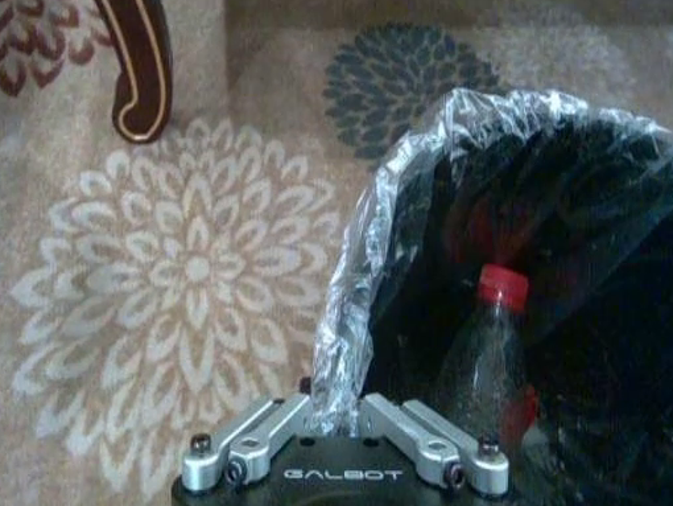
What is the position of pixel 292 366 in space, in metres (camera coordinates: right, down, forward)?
(-0.055, 0.102, 0.515)

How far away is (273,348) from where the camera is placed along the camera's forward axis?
52.2 cm

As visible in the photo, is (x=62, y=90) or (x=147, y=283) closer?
(x=147, y=283)

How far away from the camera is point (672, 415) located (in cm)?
23.1

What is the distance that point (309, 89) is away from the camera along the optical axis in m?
0.741

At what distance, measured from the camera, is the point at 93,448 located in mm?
438

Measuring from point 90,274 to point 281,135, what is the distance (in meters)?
0.320

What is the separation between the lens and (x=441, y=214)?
21.9cm

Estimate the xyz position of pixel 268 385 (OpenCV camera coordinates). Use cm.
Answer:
(-8.2, 11.6, 50.0)

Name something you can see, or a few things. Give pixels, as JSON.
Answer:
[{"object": "clear liner bag", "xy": [375, 208]}]

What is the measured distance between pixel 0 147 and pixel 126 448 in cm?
40.7

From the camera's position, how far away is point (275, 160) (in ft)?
2.149

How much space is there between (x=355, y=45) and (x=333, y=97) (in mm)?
127

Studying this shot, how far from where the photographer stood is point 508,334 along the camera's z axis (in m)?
0.276

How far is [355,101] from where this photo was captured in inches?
29.33

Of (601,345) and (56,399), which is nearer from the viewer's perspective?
(601,345)

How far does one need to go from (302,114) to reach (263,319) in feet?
0.972

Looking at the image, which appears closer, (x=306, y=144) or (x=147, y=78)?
(x=147, y=78)
